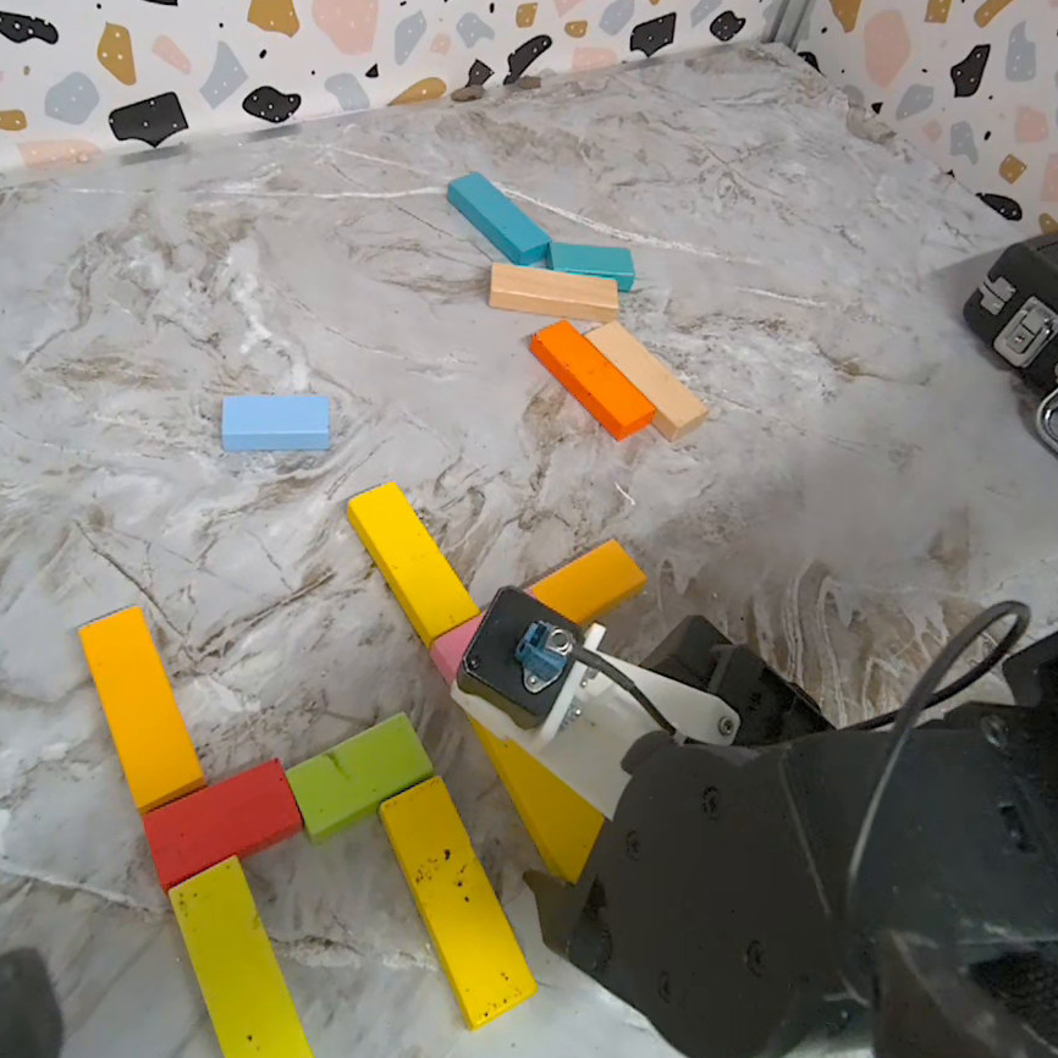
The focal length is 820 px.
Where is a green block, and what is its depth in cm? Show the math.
Pixel: (372, 767)
Edges: (299, 808), (420, 746)
Size in the image = sqrt((420 - 299)**2 + (808 - 746)**2) = 136 px
Physical size ~ 5.7 cm
Depth = focal length * physical size / size in the image = 820 * 5.7 / 136 = 34.4 cm
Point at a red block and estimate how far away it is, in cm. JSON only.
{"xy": [233, 817], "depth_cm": 34.6}
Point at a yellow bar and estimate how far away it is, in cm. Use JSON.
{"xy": [258, 1026], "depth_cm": 30.7}
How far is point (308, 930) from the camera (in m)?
0.339
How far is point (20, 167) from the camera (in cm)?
59.8
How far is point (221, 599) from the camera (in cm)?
41.7
